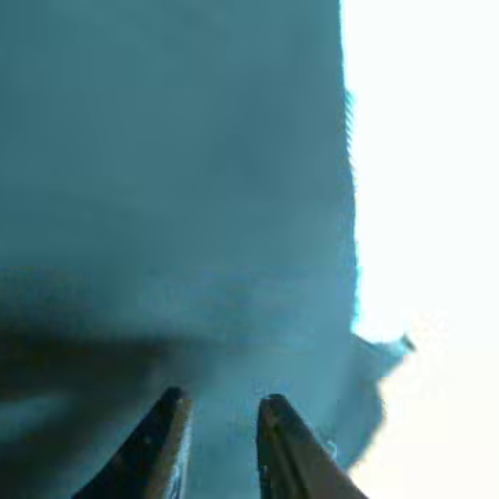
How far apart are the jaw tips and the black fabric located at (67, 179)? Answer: 5.6 centimeters.
